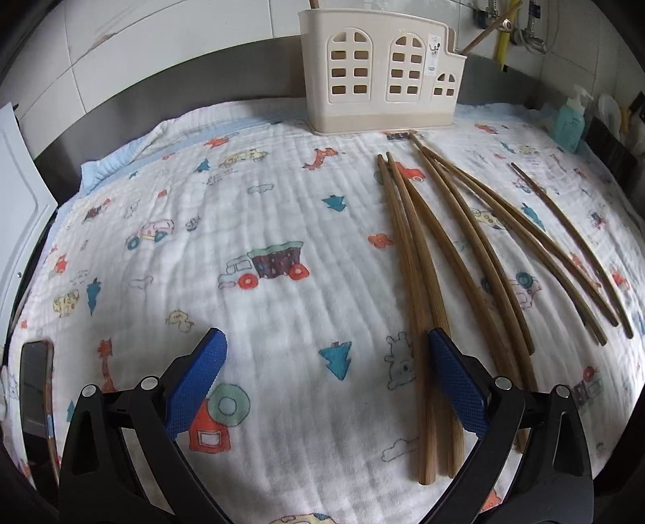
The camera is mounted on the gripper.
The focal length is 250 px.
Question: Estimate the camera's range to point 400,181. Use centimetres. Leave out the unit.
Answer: 18.4

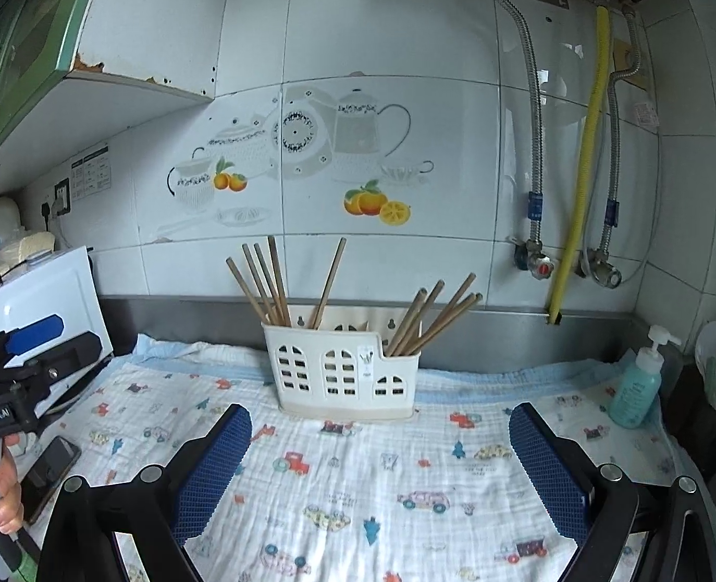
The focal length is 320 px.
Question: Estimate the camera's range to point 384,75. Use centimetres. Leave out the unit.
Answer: 40.2

